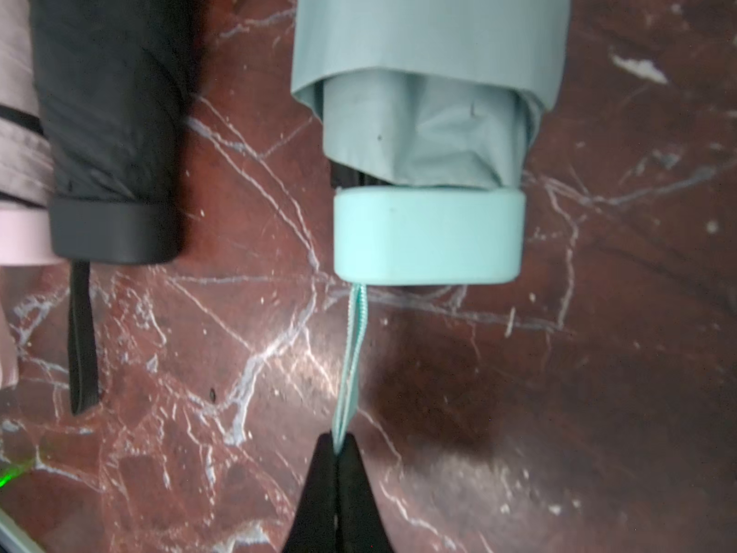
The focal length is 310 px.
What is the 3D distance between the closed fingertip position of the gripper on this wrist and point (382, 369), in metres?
0.03

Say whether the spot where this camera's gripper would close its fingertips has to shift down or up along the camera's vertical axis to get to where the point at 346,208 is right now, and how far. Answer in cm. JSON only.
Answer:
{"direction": "up", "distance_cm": 6.6}

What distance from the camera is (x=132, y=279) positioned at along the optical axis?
0.14 meters

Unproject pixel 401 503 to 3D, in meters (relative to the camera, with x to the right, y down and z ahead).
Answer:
(0.012, 0.080, 0.121)

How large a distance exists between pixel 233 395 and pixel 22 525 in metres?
0.17

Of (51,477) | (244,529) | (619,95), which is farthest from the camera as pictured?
(51,477)

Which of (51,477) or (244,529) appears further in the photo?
(51,477)

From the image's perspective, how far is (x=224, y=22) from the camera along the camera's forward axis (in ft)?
0.40

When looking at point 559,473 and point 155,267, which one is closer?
point 559,473

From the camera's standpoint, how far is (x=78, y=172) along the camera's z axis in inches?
4.07

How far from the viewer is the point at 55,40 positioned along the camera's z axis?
3.73 inches

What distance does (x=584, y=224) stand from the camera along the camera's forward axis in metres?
0.11

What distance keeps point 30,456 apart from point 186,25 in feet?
0.75

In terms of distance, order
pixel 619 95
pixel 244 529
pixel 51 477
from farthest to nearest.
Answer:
pixel 51 477 → pixel 244 529 → pixel 619 95

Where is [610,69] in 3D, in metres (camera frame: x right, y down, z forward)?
(0.073, -0.059, 0.102)

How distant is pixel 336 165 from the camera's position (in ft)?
0.26

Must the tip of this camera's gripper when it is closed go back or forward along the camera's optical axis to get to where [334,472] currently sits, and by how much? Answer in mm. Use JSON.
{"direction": "back", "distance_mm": 19}

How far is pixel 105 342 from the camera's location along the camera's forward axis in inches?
5.64

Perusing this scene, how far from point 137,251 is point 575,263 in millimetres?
154

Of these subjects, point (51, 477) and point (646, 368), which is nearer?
point (646, 368)

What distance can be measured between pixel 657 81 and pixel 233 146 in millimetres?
144

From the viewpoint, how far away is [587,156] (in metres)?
0.10

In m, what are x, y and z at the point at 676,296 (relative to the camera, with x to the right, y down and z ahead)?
(0.091, 0.005, 0.103)

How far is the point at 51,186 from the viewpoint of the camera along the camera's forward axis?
12.6 cm

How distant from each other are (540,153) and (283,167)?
3.55 inches

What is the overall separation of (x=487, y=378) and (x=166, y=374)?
0.454 ft

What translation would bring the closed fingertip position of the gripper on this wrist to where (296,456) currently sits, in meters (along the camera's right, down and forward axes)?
(-0.020, 0.021, 0.033)
